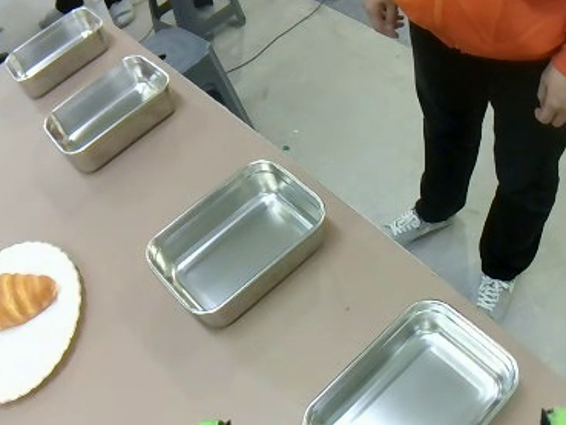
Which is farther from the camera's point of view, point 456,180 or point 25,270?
point 456,180

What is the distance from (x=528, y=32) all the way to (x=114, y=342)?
27.23 inches

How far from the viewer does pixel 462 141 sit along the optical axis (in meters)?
1.295

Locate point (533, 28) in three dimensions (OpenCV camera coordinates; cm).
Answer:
(34.8, -27.5, 71.0)

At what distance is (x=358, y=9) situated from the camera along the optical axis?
7.947 ft

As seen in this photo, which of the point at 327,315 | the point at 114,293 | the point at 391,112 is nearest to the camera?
the point at 327,315

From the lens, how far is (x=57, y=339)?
1.994ft

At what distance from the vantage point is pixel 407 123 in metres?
1.959

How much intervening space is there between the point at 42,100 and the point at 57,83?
0.132ft

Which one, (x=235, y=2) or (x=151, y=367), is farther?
(x=235, y=2)

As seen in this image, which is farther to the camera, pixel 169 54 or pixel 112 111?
pixel 169 54

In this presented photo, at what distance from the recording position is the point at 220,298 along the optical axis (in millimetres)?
611

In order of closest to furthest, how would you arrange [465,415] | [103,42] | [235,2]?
[465,415], [103,42], [235,2]

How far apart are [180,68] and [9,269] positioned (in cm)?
105.8

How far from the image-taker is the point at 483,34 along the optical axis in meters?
0.754

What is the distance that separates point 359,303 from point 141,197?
33.0cm

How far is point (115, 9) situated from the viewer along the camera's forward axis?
272.1 cm

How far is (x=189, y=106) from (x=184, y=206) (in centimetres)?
18.6

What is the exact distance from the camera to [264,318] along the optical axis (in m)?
0.589

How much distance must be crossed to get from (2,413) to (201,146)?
43.5 cm

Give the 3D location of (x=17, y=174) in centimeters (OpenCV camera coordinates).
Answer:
(-42.2, -6.9, 81.2)

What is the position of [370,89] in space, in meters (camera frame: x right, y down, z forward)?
(0.328, -0.479, 2.091)

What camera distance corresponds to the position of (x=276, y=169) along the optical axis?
2.089ft
